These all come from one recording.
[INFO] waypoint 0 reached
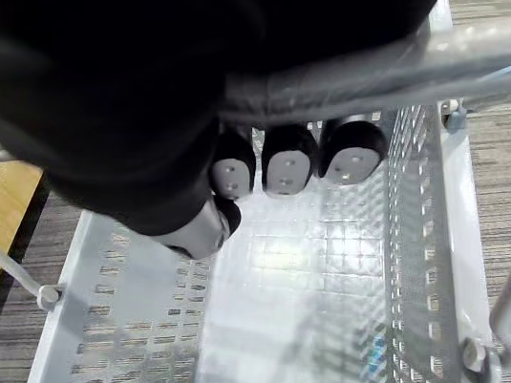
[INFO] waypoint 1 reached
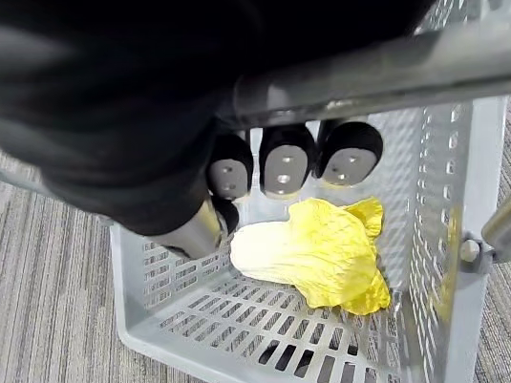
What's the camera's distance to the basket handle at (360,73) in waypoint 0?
It's 59 mm away.
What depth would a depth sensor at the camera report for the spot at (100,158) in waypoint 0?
Maybe 54 mm.
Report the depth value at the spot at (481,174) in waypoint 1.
146 mm from the camera.
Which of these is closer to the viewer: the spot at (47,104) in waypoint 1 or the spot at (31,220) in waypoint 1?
The spot at (47,104) in waypoint 1 sits closer.
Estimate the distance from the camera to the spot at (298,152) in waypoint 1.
Somewhere near 84 mm.
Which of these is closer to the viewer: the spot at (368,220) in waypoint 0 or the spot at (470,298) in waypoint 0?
It's the spot at (470,298) in waypoint 0.
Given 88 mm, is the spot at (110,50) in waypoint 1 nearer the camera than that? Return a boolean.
True
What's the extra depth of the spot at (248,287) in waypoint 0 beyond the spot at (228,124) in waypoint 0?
By about 264 mm.
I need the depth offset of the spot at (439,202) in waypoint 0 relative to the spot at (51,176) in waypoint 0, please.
Around 101 mm deeper.
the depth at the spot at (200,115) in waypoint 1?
Estimated at 61 mm.
